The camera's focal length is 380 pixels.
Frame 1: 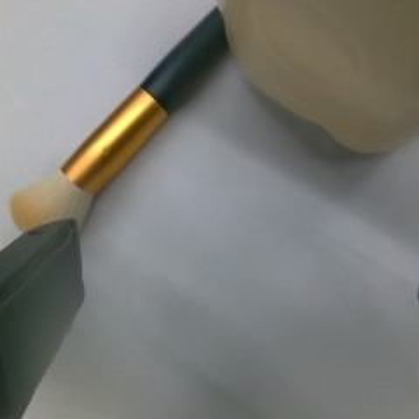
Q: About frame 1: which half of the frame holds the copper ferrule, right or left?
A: left
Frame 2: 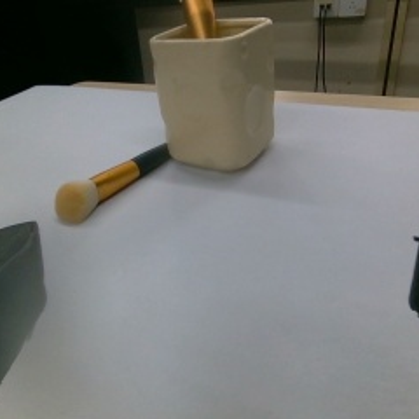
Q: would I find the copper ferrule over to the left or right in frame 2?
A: left
